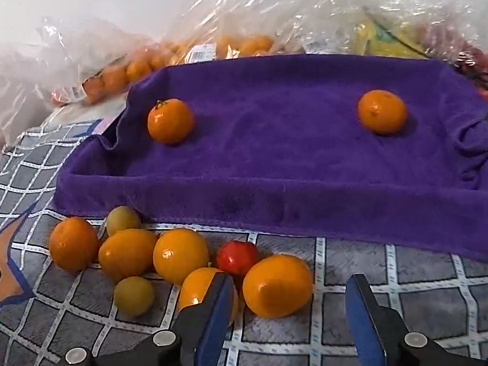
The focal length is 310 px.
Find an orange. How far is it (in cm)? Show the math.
Position in the image: (278, 285)
Endpoints: (244, 297), (311, 275)
Span in the image = √((311 − 244)² + (297 − 275)²) = 71 px
Physical span ≈ 3.5 cm
Depth = focal length × physical span ÷ span in the image = 310 × 3.5 ÷ 71 = 15.3 cm
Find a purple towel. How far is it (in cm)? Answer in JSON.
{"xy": [278, 154], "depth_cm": 24.2}
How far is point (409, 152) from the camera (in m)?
0.228
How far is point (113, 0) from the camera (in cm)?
37.9
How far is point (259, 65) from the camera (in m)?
0.315
